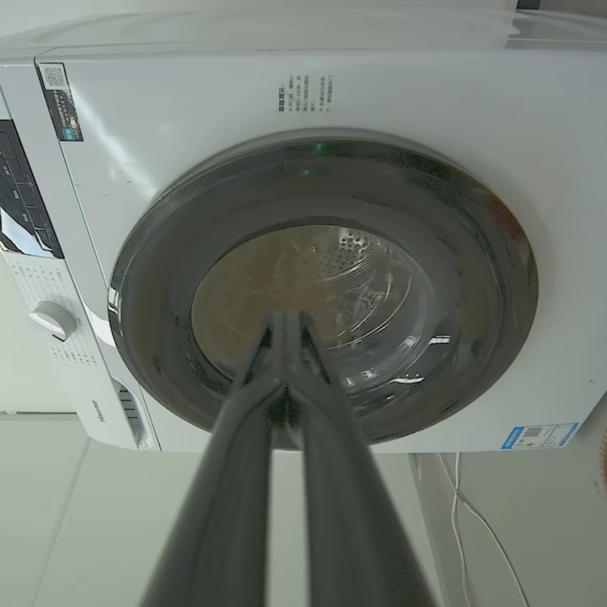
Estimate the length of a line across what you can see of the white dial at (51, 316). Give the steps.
Physical size ≈ 5.4 cm
Edge pixels: (37, 305), (72, 332)
Size in the image = √((72 − 37)² + (332 − 305)²) = 44 px
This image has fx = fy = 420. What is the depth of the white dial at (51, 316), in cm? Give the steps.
Depth = focal length × physical size ÷ size in the image = 420 × 5.4 ÷ 44 = 51.5 cm
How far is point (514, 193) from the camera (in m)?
0.42
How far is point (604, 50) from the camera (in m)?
0.34
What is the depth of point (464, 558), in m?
1.22
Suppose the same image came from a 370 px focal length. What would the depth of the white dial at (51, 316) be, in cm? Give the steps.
Depth = focal length × physical size ÷ size in the image = 370 × 5.4 ÷ 44 = 45.4 cm
